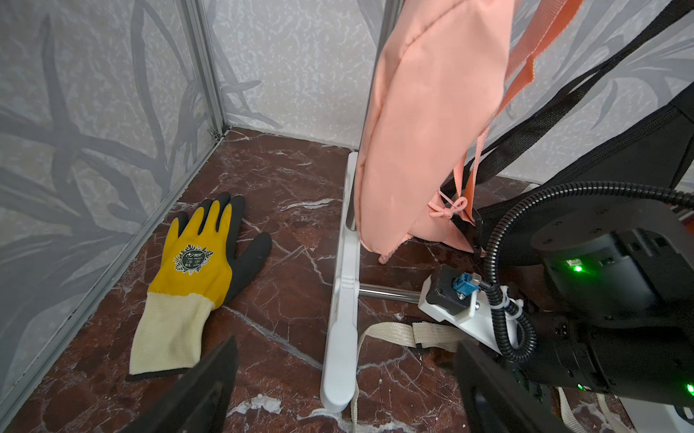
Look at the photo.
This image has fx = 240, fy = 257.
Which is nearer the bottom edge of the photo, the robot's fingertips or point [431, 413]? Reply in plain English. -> Point [431, 413] is nearer the bottom of the photo than the robot's fingertips.
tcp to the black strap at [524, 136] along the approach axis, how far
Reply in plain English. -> About 204mm, forward only.
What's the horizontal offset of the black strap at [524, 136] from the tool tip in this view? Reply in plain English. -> I'd say 191mm to the right.
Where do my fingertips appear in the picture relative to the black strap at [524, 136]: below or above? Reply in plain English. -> The fingertips appear below the black strap at [524, 136] in the picture.
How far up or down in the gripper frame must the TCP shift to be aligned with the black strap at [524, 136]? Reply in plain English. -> A correction of 42mm up.
